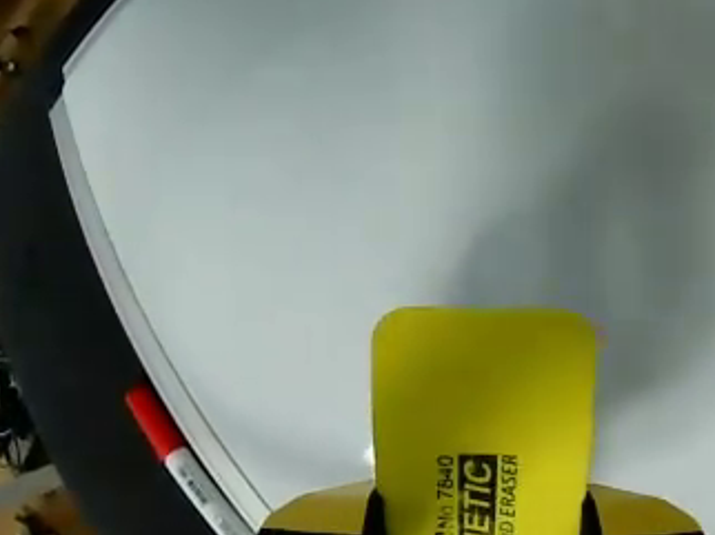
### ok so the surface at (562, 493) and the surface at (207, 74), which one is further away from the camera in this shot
surface at (207, 74)

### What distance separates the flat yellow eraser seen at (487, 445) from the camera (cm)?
8.8

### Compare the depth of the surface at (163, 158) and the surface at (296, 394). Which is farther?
surface at (163, 158)

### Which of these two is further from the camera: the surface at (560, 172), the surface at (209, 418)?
surface at (209, 418)

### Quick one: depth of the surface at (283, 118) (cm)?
18.8

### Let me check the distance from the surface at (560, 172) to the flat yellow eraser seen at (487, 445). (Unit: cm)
10.3

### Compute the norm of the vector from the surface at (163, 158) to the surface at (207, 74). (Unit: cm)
4.4

